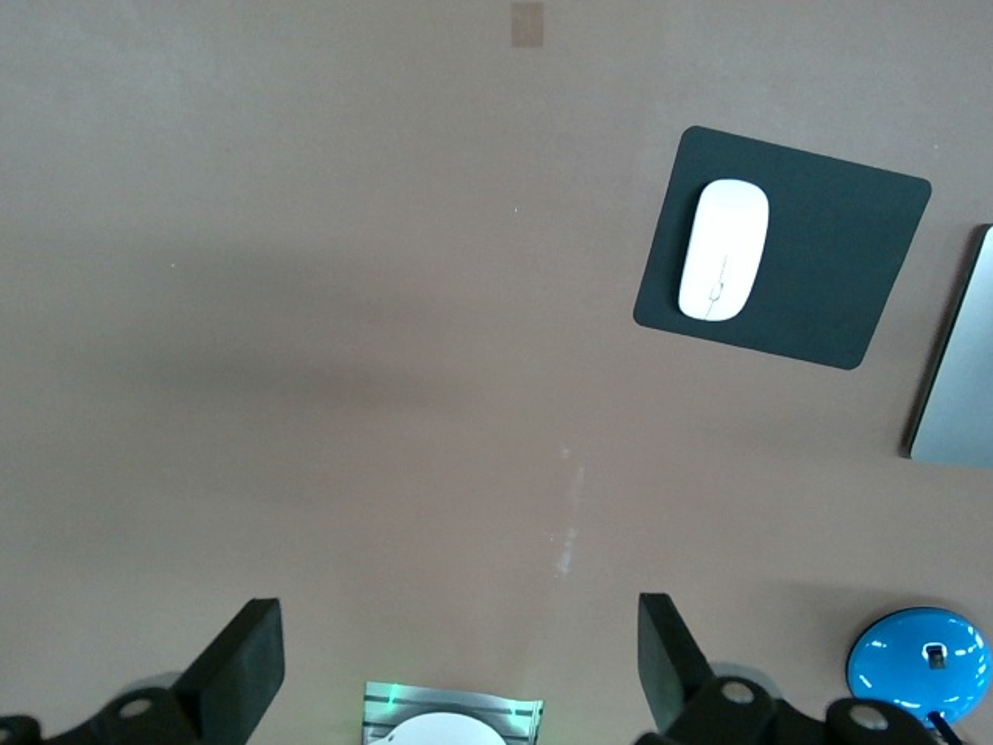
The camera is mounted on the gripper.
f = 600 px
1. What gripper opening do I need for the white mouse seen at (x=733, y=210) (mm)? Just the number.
59
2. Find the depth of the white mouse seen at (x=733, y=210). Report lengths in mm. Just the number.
466
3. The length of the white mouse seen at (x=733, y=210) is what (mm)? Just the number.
111
